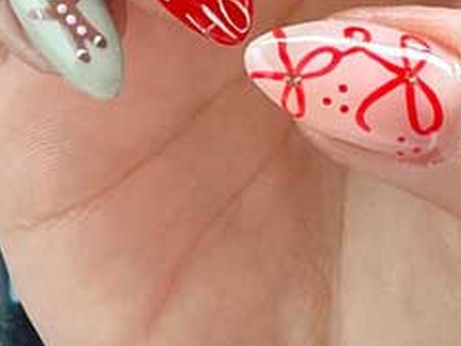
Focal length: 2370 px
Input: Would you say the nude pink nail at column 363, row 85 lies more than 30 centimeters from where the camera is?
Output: No.
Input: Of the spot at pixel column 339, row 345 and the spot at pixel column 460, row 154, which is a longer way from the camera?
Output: The spot at pixel column 339, row 345.
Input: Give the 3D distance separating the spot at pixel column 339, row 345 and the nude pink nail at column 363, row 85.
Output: 7.0 centimeters.
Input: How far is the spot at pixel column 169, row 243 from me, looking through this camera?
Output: 27.4 centimeters.
